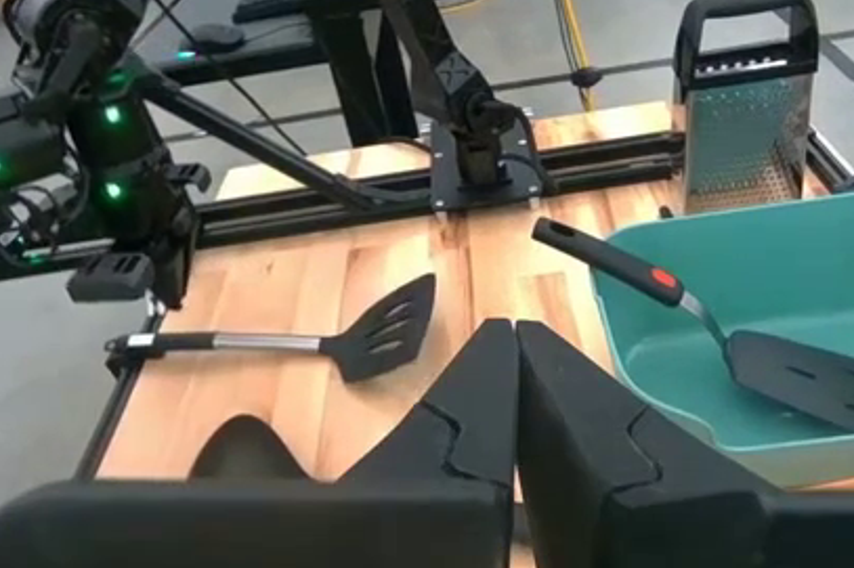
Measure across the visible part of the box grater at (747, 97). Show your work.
True span: about 11.9 cm
Edges: (674, 97), (810, 97)
Apparent span = 810 - 674 = 136 px
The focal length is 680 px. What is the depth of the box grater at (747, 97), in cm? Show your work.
Depth = focal length * true span / apparent span = 680 * 11.9 / 136 = 59.5 cm
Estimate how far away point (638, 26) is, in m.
3.327
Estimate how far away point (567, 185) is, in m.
0.792
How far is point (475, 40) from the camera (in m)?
3.456
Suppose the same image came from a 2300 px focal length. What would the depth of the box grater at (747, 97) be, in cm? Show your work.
Depth = focal length * true span / apparent span = 2300 * 11.9 / 136 = 201.2 cm
